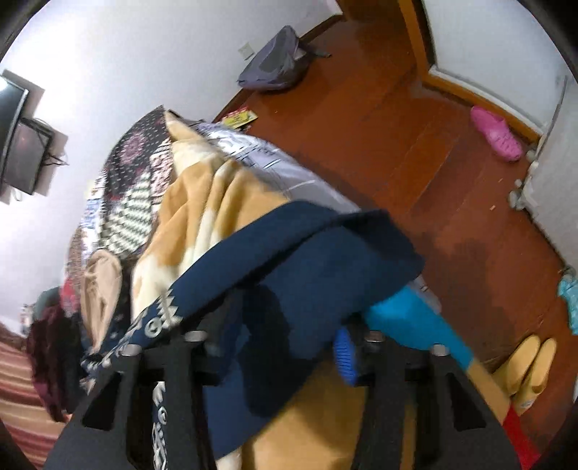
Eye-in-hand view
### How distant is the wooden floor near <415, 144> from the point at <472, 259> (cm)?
roughly 43.0cm

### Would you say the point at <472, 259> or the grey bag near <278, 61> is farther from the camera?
the grey bag near <278, 61>

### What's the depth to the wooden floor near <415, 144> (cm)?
roughly 62.7cm

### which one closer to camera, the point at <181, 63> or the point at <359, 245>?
the point at <359, 245>

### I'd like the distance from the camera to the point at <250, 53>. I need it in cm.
roughly 104.9cm

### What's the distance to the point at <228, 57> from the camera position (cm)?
roughly 100.2cm

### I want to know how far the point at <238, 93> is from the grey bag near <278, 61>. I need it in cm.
roughly 39.8cm

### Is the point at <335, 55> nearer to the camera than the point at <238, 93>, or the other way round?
the point at <335, 55>

